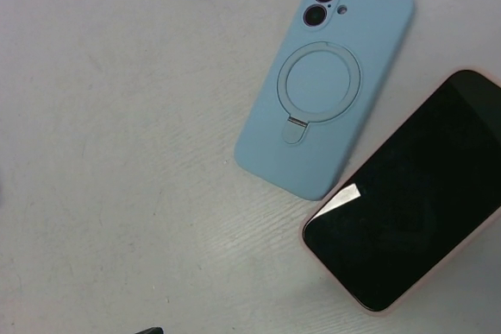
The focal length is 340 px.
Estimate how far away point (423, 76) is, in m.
0.192
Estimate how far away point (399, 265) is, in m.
0.190
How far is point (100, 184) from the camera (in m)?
0.287
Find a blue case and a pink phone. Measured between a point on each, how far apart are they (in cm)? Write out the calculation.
Blue case: at (325, 87), depth ≈ 20.4 cm
Pink phone: at (428, 191), depth ≈ 18.5 cm
Offset across the image ≈ 8.1 cm
Depth offset = 20.4 - 18.5 = 1.9 cm
Total distance = √(offset across the image² + depth offset²) = √(8.1² + 1.9²) = 8.3 cm
